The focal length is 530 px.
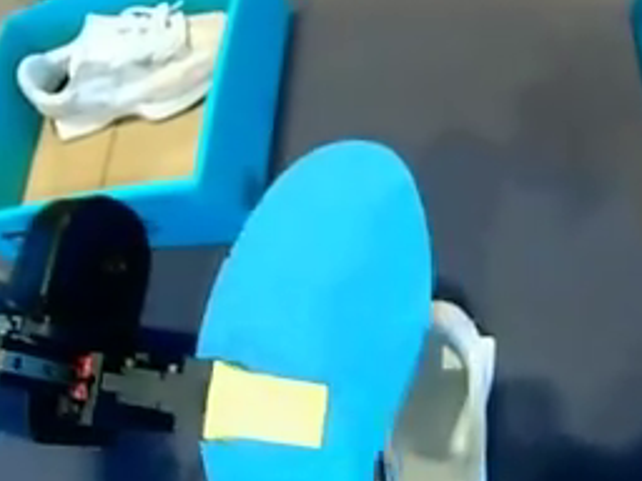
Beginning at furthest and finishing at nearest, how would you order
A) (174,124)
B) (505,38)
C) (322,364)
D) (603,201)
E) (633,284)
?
(174,124)
(505,38)
(603,201)
(633,284)
(322,364)

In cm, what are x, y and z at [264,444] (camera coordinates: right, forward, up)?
(-2.1, 17.8, -7.2)

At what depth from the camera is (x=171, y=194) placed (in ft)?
1.356

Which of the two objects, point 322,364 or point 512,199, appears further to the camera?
point 512,199

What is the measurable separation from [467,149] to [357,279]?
352 mm

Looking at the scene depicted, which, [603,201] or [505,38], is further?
[505,38]

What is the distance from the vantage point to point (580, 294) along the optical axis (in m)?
0.436

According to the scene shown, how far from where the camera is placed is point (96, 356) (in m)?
0.189

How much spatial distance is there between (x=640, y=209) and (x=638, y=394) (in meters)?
0.180

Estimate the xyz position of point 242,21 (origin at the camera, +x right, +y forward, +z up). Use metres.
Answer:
(-0.078, 0.471, 0.211)

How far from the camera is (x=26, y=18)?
578 millimetres

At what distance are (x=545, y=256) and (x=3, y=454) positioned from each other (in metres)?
0.669

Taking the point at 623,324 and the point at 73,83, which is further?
the point at 73,83

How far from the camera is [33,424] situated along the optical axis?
0.607 ft

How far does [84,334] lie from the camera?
0.667 feet

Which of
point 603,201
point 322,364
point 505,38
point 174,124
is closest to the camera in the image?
point 322,364

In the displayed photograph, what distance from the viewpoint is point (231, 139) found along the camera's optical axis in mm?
461

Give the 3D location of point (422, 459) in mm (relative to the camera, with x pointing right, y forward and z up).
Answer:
(69, 338, -151)

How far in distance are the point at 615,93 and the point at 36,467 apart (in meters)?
0.780

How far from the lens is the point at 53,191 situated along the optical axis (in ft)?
2.056

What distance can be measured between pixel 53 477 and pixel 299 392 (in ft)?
1.663

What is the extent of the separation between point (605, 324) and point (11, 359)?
45.0 cm

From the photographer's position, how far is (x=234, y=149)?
46.8 centimetres
